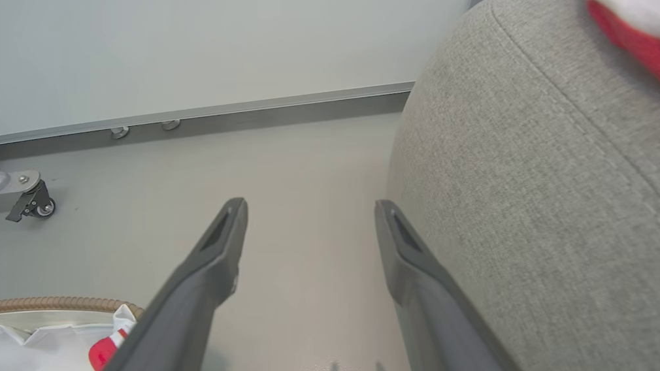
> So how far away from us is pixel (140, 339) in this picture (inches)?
2.3 in from the camera.
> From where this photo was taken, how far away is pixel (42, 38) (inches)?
Looks like 16.5 in.
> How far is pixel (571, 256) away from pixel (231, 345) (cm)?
The distance is about 37.6 cm.
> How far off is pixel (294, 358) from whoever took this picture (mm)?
I'd estimate 375 mm.
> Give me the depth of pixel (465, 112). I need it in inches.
Roughly 7.4 in.
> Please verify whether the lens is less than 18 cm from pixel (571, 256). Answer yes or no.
yes
